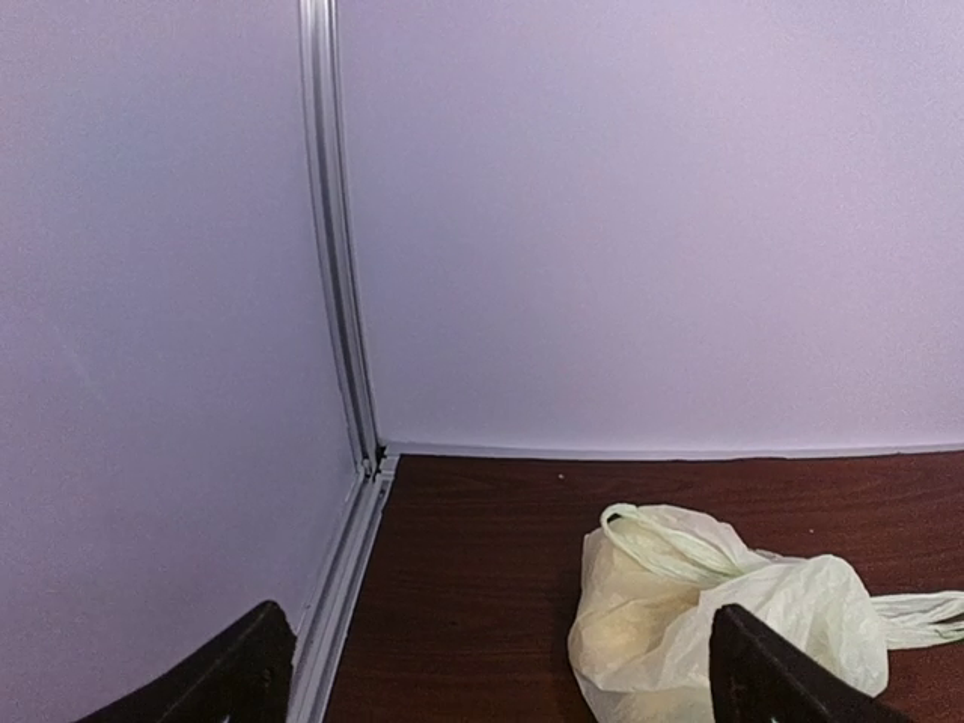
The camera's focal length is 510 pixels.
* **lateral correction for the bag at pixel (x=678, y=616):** right
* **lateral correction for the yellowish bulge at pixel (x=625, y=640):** right
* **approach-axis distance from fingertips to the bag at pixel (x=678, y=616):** 14.3 cm
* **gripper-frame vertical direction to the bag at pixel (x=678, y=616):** down
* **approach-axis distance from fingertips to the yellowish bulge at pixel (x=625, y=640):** 15.9 cm
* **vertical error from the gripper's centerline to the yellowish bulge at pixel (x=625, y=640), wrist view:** down by 22.6 cm
